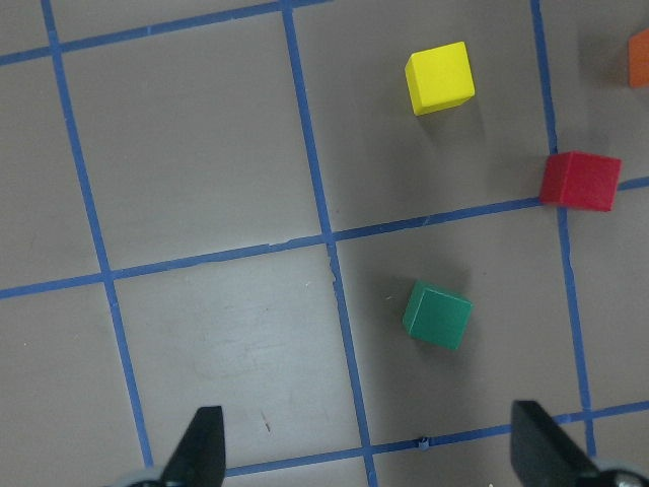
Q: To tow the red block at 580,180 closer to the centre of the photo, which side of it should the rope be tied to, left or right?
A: Left
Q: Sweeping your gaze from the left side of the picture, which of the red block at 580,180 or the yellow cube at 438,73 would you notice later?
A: The red block
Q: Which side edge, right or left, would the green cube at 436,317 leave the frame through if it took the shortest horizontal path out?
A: Right
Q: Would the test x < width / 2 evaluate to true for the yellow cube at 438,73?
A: No
